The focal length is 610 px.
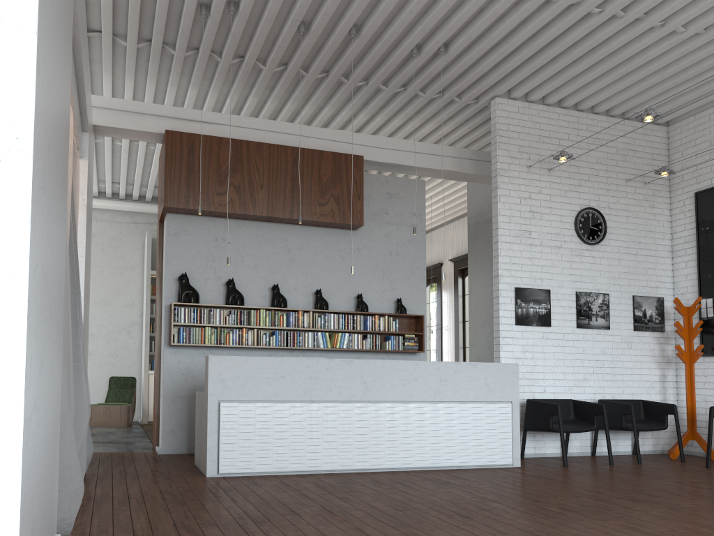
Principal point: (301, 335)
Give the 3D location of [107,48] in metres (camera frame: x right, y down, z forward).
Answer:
(-2.12, -3.19, 6.79)

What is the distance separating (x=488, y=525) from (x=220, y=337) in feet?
14.0

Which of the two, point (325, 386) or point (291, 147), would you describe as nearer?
point (325, 386)

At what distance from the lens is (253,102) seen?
318 inches

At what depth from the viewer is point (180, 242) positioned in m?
7.51

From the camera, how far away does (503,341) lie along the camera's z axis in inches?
298

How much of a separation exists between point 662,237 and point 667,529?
19.0 ft

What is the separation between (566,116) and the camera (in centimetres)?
807

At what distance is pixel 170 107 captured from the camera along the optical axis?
7503 mm

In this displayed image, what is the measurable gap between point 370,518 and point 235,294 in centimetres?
401

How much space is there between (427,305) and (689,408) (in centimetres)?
788

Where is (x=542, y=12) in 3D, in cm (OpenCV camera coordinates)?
(243, -321, 607)

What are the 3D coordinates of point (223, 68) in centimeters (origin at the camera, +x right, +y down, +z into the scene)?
(-88, -314, 720)

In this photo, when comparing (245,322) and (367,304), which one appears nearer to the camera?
(245,322)

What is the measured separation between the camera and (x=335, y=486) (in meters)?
5.31

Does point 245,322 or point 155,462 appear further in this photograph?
point 245,322

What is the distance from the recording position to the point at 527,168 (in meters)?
7.83

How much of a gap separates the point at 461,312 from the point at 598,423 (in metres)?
6.14

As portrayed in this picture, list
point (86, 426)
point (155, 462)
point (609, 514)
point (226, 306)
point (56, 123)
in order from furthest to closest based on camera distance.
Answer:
1. point (226, 306)
2. point (155, 462)
3. point (86, 426)
4. point (609, 514)
5. point (56, 123)

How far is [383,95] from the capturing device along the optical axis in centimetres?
781

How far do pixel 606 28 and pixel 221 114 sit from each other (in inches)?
173

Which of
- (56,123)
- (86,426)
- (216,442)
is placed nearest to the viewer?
(56,123)

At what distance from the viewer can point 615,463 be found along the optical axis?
283 inches
